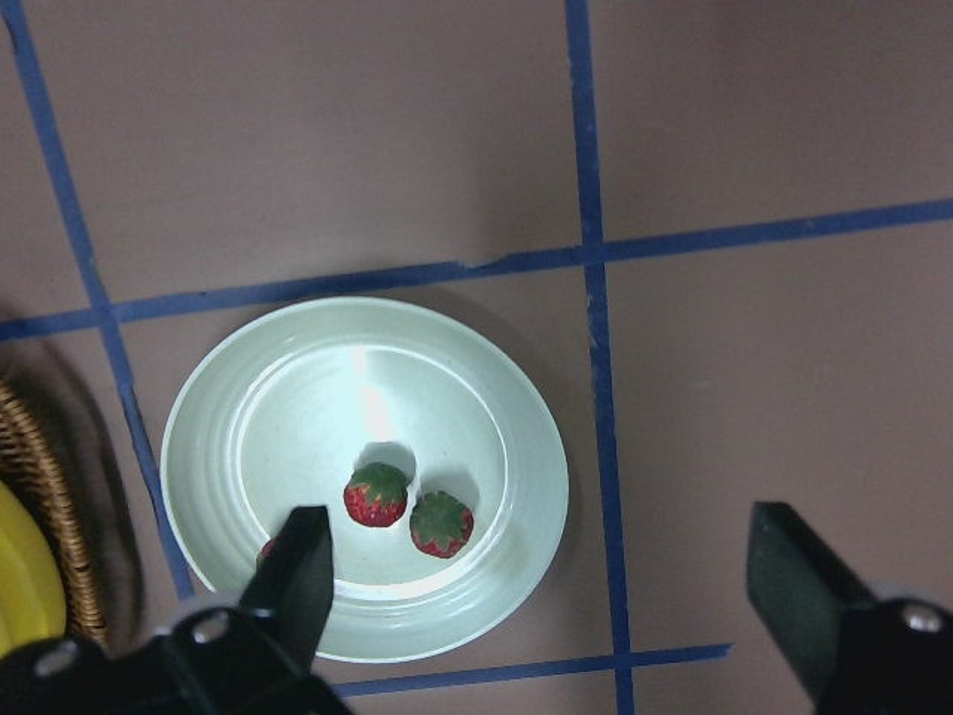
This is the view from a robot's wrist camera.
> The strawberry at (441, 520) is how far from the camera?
It's 13.7 in away.
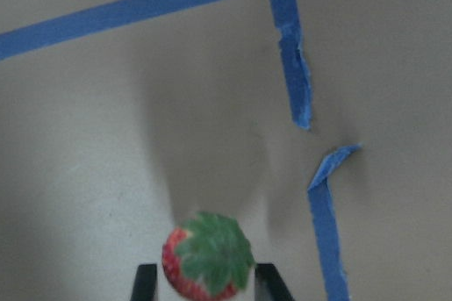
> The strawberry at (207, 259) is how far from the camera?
It's 5.7 in away.
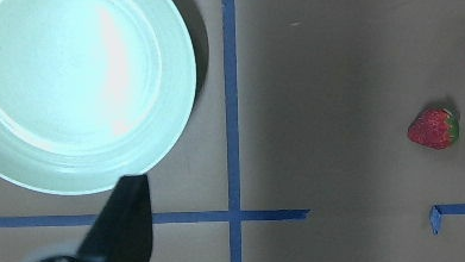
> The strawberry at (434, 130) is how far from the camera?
It's 17.0 in away.
